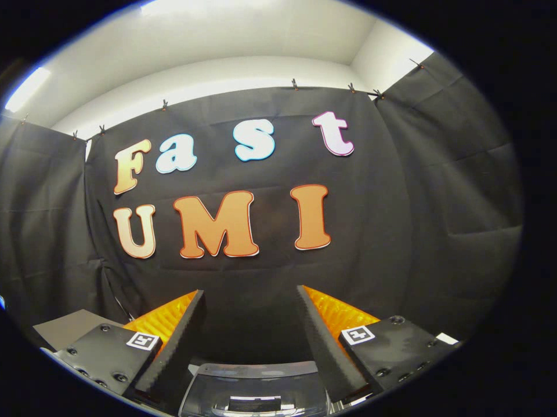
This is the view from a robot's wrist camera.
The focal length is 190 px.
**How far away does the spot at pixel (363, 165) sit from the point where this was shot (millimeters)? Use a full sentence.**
The spot at pixel (363, 165) sits 907 mm from the camera.

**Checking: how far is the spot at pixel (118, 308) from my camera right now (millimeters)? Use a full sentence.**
The camera sees the spot at pixel (118, 308) at a depth of 736 mm.

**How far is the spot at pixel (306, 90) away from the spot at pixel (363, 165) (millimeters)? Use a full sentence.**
The segment joining the spot at pixel (306, 90) and the spot at pixel (363, 165) has a length of 658 mm.

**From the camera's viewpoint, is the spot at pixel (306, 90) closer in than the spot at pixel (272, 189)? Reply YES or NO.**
NO

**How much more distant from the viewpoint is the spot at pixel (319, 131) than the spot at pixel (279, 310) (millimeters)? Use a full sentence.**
The extra depth of the spot at pixel (319, 131) over the spot at pixel (279, 310) is 139 mm.

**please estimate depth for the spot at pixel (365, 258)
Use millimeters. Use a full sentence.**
The spot at pixel (365, 258) lies at roughly 830 mm from the camera.

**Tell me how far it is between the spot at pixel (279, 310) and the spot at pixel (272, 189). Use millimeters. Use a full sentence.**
The Euclidean distance from the spot at pixel (279, 310) to the spot at pixel (272, 189) measures 664 mm.

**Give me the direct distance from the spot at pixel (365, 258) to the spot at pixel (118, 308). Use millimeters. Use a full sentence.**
A straight line from the spot at pixel (365, 258) to the spot at pixel (118, 308) would be 1538 mm long.

